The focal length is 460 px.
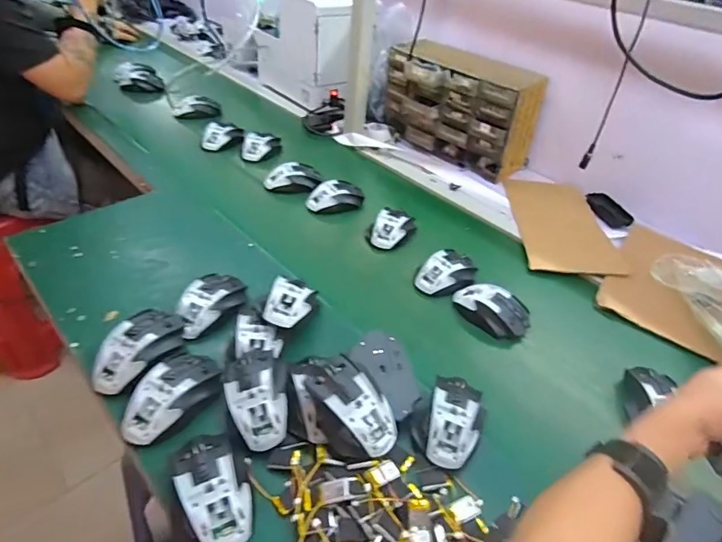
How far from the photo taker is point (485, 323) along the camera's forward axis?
675 millimetres

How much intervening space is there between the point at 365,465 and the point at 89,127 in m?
1.06

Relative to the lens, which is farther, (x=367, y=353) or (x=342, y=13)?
(x=342, y=13)

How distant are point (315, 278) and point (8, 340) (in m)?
1.09

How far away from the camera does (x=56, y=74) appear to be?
1.11 m

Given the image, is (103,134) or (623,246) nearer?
(623,246)

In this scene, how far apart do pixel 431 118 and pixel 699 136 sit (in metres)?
0.65

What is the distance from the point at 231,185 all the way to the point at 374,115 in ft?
1.52

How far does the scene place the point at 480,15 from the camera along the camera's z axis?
115.7 centimetres

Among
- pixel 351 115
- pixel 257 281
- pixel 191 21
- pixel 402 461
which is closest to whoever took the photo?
pixel 402 461

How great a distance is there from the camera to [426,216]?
0.90 m

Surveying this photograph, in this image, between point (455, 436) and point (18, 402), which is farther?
point (18, 402)

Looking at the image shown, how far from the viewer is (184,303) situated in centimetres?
62.8

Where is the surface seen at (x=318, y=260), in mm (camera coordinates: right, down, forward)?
(-74, -20, 813)

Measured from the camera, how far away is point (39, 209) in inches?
48.98

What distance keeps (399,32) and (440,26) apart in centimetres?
17.3

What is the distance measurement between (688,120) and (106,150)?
4.475ft

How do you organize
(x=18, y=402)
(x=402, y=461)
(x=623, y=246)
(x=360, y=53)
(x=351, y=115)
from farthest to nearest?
(x=18, y=402) → (x=351, y=115) → (x=360, y=53) → (x=623, y=246) → (x=402, y=461)

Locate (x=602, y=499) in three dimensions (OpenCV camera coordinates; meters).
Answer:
(0.177, 0.166, 0.334)

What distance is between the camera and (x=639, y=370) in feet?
2.02

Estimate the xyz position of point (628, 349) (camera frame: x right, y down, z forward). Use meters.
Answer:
(0.399, 0.116, 0.667)

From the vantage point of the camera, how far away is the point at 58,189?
1247mm

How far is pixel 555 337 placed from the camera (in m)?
0.69
